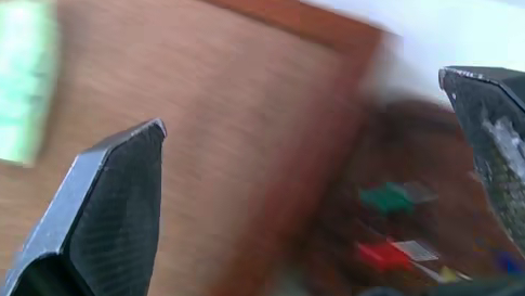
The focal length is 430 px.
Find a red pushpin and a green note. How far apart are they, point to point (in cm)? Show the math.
Red pushpin: at (384, 257), depth ≈ 14.1 cm
Green note: at (3, 98), depth ≈ 18.4 cm
Difference across the image ≈ 16.2 cm
Depth difference = 18.4 - 14.1 = 4.3 cm
Total distance = √(difference across the image² + depth difference²) = √(16.2² + 4.3²) = 16.8 cm
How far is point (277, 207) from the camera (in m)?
0.15
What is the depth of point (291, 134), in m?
0.16
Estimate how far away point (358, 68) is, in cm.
17.6
